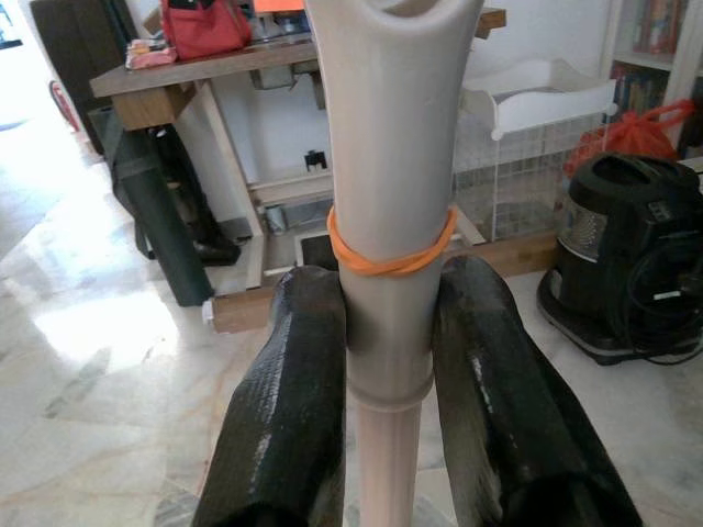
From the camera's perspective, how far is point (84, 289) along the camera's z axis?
162.8 cm

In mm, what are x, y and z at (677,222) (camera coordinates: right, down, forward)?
(628, -79, 864)

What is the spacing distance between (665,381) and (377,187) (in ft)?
3.821

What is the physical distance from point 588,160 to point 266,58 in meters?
0.781

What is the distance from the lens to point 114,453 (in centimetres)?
103.5

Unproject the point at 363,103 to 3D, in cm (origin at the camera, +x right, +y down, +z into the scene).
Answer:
(0.1, -2.2, 6.3)

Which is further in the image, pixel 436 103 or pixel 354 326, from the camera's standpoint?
pixel 354 326

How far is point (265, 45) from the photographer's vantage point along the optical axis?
3.646 ft

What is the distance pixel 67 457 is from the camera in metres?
1.044

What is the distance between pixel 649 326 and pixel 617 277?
12.8cm

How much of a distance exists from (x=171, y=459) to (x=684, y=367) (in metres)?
1.172

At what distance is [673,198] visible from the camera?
881 mm

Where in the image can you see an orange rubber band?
(388, 266)

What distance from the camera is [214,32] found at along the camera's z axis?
1.078m

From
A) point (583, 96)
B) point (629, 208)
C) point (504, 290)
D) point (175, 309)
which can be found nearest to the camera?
point (504, 290)

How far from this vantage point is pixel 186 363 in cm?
123.9

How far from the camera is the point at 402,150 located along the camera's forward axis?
6.6 centimetres

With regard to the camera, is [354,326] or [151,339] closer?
[354,326]
